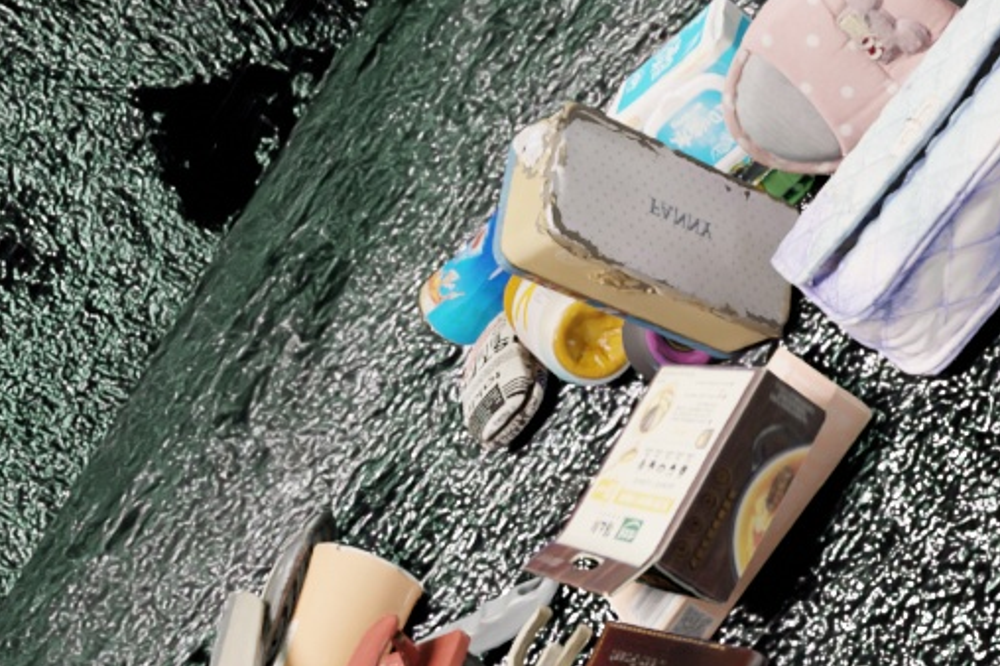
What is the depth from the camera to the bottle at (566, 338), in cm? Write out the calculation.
Opposite edges: (504, 314), (629, 364)
True size parallel to the image plane ≈ 9.1 cm
Size in pixels = √((629 − 504)² + (364 − 314)²) = 135 px
Focal length ≈ 1810 px
Depth = focal length × true size / size in pixels = 1810 × 9.1 / 135 = 122.0 cm
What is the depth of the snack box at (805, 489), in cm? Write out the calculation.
Opposite edges: (829, 377), (655, 630)
True size parallel to the image plane ≈ 15.0 cm
Size in pixels = √((829 − 655)² + (630 − 377)²) = 307 px
Depth = focal length × true size / size in pixels = 1810 × 15.0 / 307 = 88.4 cm
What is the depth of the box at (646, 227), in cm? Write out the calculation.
Opposite edges: (505, 175), (792, 291)
True size parallel to the image plane ≈ 16.9 cm
Size in pixels = √((792 − 505)² + (291 − 175)²) = 310 px
Depth = focal length × true size / size in pixels = 1810 × 16.9 / 310 = 98.7 cm
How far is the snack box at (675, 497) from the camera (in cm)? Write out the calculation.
Opposite edges: (759, 368), (601, 593)
True size parallel to the image plane ≈ 12.9 cm
Size in pixels = √((759 − 601)² + (593 − 368)²) = 275 px
Depth = focal length × true size / size in pixels = 1810 × 12.9 / 275 = 84.9 cm
